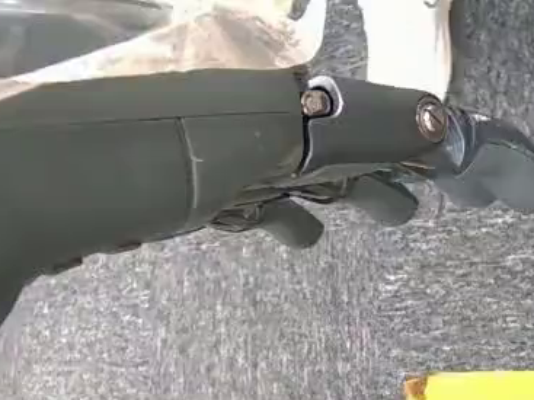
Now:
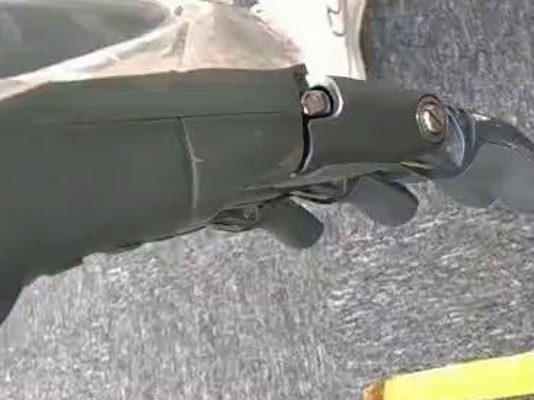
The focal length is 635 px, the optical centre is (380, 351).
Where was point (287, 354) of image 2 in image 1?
[329, 331]
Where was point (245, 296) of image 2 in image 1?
[294, 265]
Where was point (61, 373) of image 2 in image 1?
[99, 313]
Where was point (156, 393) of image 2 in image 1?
[191, 349]
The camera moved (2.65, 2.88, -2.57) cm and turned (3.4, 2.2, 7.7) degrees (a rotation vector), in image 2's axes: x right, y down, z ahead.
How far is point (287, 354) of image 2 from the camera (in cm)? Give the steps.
In image 1: (329, 331)
Lens distortion: small
With the camera's turn undone = (329, 331) rotated by (-3.4, -2.2, -7.7) degrees = (305, 377)
Disparity in y = 377 - 354 = 23 px
Pixels from centre = 377 - 351 = 26 px
Depth = (focal length * move down - pixels from centre * move ahead) / disparity = (635 * 2.88 - 26 * (-2.57)) / 23 = (1828.8 - (-66.82)) / 23 = 1895.62 / 23 = 82.4 cm
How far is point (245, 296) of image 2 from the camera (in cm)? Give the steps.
In image 1: (294, 265)
Lens distortion: small
With the camera's turn undone = (294, 265) rotated by (-3.4, -2.2, -7.7) degrees = (261, 316)
Disparity in y = 316 - 296 = 20 px
Pixels from centre = 316 - 351 = -35 px
Depth = (focal length * move down - pixels from centre * move ahead) / disparity = (635 * 2.88 - (-35) * (-2.57)) / 20 = (1828.8 - 89.95) / 20 = 1738.85 / 20 = 86.9 cm
